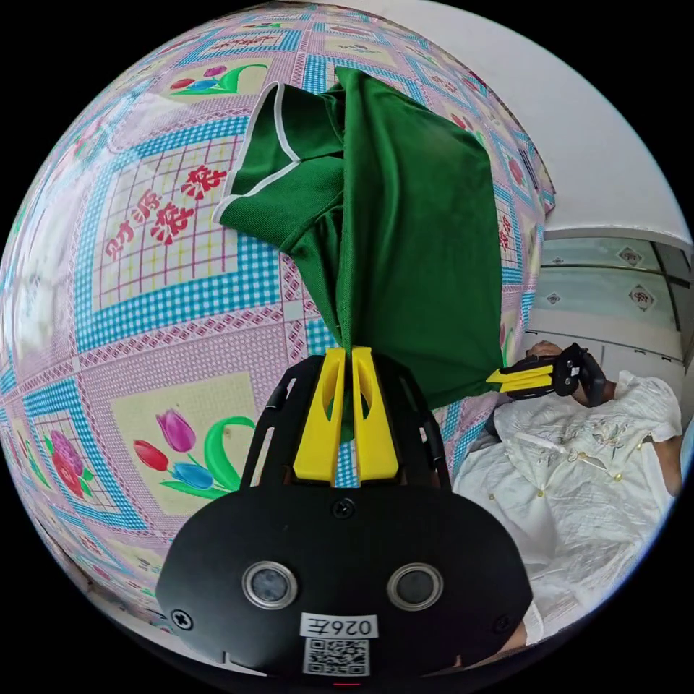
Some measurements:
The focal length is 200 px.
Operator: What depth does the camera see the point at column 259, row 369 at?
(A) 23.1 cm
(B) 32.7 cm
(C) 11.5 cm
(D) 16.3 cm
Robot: (A)
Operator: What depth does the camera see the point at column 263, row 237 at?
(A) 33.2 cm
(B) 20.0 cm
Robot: (B)
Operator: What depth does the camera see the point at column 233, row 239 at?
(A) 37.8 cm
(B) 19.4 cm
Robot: (B)
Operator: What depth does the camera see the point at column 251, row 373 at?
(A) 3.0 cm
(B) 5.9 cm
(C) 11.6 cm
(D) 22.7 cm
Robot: (D)
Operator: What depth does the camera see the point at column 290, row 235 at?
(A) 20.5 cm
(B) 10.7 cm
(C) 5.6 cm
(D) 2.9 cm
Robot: (A)
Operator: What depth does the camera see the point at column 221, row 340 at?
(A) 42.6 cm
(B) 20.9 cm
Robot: (B)
